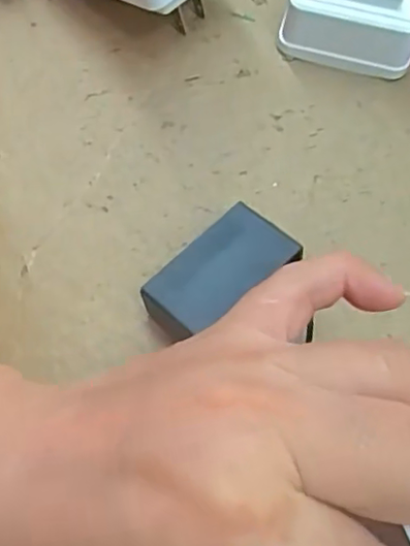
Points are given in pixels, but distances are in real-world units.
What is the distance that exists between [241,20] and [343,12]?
1.91 inches

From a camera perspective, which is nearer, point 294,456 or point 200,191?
point 294,456

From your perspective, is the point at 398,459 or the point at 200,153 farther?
the point at 200,153

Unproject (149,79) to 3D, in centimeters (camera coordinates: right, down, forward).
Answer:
(-2.3, -8.1, 26.1)

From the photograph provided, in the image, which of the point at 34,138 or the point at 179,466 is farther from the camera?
the point at 34,138

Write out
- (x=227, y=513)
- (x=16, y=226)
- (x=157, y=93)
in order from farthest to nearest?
(x=157, y=93) → (x=16, y=226) → (x=227, y=513)

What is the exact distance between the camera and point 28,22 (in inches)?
10.58

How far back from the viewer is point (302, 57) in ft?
0.864

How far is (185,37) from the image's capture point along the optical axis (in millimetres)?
269

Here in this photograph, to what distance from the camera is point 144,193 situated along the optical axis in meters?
0.240

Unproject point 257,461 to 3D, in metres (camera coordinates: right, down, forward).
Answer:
(0.010, 0.035, 0.120)

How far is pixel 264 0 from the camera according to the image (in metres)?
0.278

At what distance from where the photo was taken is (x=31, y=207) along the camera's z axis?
236mm

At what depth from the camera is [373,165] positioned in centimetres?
24.7

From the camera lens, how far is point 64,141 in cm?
24.6

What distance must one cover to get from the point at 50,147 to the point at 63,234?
1.53 inches

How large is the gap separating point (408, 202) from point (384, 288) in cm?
7.9

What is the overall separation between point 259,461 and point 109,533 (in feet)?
0.101

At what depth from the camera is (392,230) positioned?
237 mm

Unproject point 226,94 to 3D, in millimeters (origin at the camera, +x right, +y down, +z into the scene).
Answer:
(9, -74, 258)

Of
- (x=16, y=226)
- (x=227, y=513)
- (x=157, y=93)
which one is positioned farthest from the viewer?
(x=157, y=93)

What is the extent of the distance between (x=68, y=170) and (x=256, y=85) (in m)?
0.085
